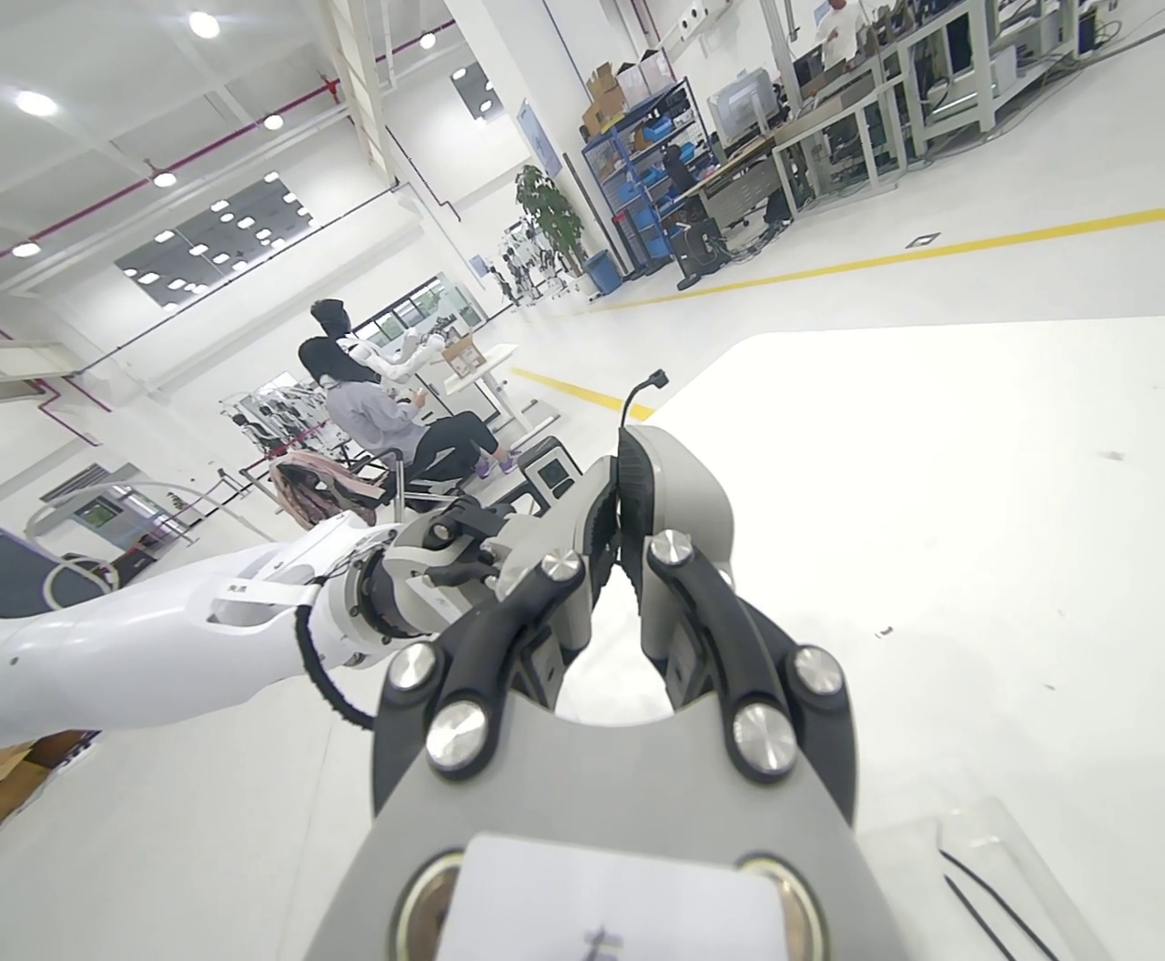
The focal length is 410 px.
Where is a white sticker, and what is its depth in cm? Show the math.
Position in the image: (523, 899)
Edge pixels: (453, 897), (778, 897)
Apparent size = 778 − 453 = 325 px
Actual size ≈ 3.5 cm
Distance from the camera = focal length × actual size / apparent size = 410 × 3.5 / 325 = 4.4 cm
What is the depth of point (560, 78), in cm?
421.9
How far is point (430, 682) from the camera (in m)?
0.067
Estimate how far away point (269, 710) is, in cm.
195.9
